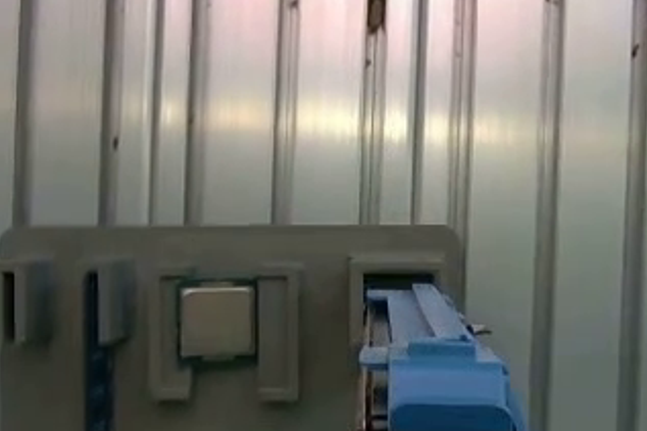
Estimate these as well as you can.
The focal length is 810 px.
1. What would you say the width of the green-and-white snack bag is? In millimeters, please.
green-and-white snack bag not visible
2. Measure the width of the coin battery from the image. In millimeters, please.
can't see any coin battery
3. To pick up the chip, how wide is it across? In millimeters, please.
31
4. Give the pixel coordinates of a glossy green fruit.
can't see any glossy green fruit
